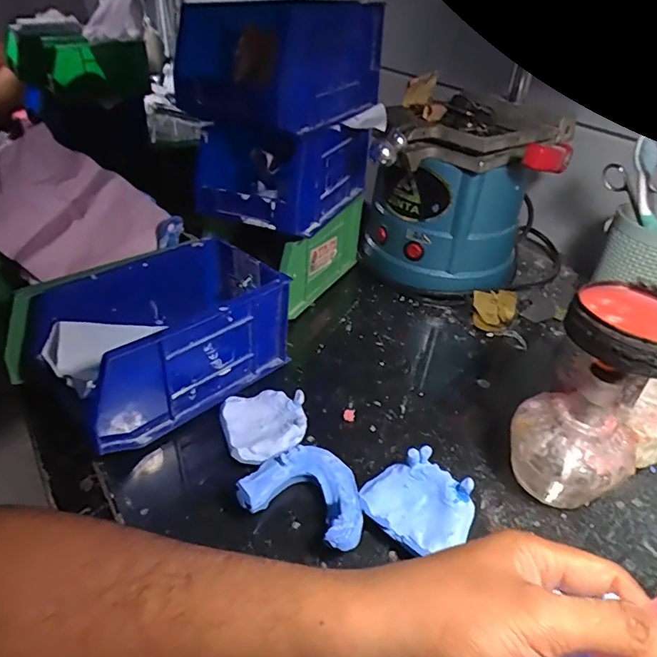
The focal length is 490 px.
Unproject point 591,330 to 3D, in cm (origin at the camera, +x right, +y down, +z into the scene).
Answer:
(14.7, 0.1, 27.1)

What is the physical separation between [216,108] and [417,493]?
1.049ft

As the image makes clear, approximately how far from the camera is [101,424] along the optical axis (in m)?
0.314

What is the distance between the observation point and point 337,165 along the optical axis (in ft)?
1.491

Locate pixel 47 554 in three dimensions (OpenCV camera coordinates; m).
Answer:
(-0.125, 0.101, 0.217)

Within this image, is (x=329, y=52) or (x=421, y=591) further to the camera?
(x=329, y=52)

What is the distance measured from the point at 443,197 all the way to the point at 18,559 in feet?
1.397

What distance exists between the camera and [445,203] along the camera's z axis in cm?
47.7

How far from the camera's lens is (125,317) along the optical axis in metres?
0.390

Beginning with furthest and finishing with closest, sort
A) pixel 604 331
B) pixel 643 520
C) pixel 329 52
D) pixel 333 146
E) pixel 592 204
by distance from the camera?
pixel 592 204 → pixel 333 146 → pixel 329 52 → pixel 643 520 → pixel 604 331

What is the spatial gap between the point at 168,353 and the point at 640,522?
33.6 cm

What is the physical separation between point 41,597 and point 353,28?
424 mm

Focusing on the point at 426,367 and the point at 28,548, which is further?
the point at 426,367

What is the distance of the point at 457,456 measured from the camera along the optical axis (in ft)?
1.186

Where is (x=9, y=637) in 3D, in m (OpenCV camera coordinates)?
(-0.130, 0.126, 0.198)

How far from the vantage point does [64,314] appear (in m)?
0.347

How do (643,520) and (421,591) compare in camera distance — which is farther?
(643,520)

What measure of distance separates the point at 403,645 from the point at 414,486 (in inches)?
5.31

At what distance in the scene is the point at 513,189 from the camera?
0.483 m

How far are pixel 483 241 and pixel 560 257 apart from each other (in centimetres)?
17.9

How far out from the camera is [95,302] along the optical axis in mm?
360

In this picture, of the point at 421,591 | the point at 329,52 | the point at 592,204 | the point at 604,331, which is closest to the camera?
the point at 421,591

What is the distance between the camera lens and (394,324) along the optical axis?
19.26 inches
